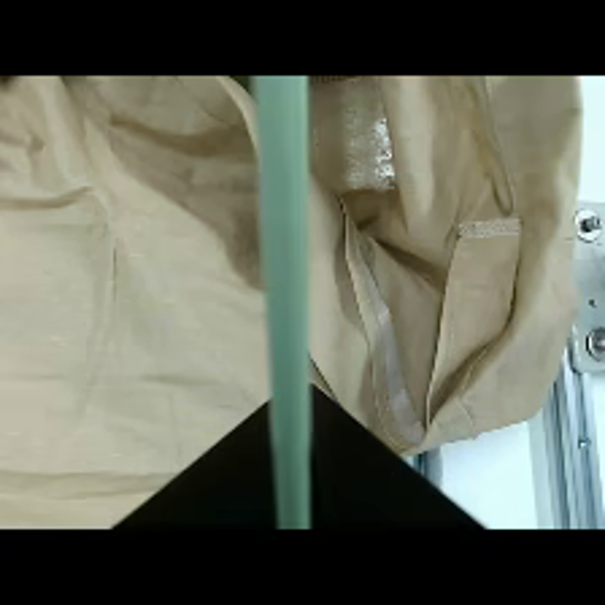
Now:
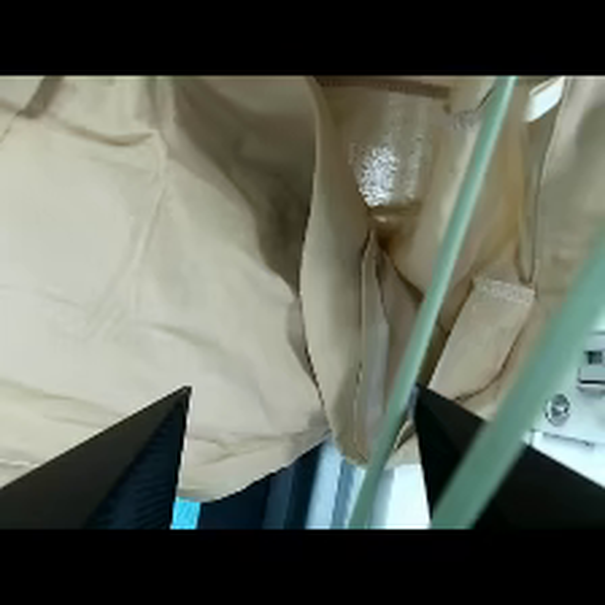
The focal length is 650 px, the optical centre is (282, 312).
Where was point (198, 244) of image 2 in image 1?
[166, 283]
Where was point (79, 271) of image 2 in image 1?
[54, 344]
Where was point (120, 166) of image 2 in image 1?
[66, 227]
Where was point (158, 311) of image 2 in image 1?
[143, 363]
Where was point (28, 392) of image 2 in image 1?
[35, 478]
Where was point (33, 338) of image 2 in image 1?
[26, 424]
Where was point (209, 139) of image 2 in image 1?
[151, 173]
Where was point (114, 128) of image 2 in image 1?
[51, 191]
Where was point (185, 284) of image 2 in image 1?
[163, 328]
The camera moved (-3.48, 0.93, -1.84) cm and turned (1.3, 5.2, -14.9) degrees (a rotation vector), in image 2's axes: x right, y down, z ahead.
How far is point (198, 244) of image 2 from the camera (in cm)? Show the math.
Same point in image 1: (166, 283)
Lens distortion: small
With the camera's turn undone = (166, 283) rotated by (-1.3, -5.2, 14.9) degrees = (115, 260)
Parallax in x = 115 - 198 = -83 px
Pixels from centre = 115 - 282 = -167 px
Depth = (focal length × move right - pixels from centre × move ahead) / parallax = (650 × (-3.48) - (-167) × (-1.84)) / (-83) = (-2262 - 307.28) / (-83) = -2569.28 / (-83) = 31.0 cm
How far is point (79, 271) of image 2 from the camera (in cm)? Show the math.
Same point in image 1: (54, 344)
Lens distortion: small
With the camera's turn undone = (54, 344) rotated by (-1.3, -5.2, 14.9) degrees = (-17, 290)
Parallax in x = -17 - 79 = -96 px
Pixels from centre = -17 - 282 = -299 px
Depth = (focal length × move right - pixels from centre × move ahead) / parallax = (650 × (-3.48) - (-299) × (-1.84)) / (-96) = (-2262 - 550.16) / (-96) = -2812.16 / (-96) = 29.3 cm
